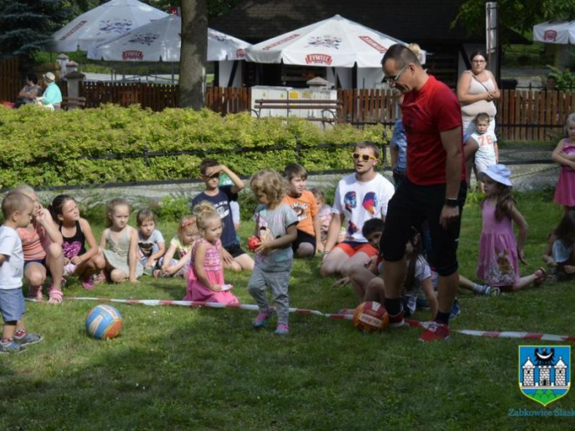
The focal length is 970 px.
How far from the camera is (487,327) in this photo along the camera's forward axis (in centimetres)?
757

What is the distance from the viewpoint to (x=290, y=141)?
15.1 m

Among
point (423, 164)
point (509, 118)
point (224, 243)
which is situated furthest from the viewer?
point (509, 118)

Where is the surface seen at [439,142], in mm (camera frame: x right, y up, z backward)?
(1069, 517, -6819)

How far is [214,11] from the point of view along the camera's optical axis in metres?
35.5

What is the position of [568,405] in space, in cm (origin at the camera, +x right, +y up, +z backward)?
(165, -112, -570)

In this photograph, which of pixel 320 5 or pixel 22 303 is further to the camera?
pixel 320 5

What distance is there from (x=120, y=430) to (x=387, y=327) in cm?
263

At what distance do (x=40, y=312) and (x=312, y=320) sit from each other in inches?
91.9

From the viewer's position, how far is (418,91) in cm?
684

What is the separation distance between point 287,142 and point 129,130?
2479 millimetres

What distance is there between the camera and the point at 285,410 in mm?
5805

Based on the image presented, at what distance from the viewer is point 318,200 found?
1136 cm

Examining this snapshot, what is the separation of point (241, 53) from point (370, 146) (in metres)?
16.3

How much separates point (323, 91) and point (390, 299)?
1653 centimetres

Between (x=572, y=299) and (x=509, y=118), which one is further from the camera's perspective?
(x=509, y=118)

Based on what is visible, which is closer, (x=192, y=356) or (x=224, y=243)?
(x=192, y=356)

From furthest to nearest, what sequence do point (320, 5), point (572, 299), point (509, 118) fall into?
point (320, 5) → point (509, 118) → point (572, 299)

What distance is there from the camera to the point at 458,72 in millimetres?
28922

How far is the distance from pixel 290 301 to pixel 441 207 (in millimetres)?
2377

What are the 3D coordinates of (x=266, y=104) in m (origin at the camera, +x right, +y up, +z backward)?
(-0.50, 2.68, -23.37)

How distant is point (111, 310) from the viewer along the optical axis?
24.6 ft

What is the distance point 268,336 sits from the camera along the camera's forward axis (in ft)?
24.4
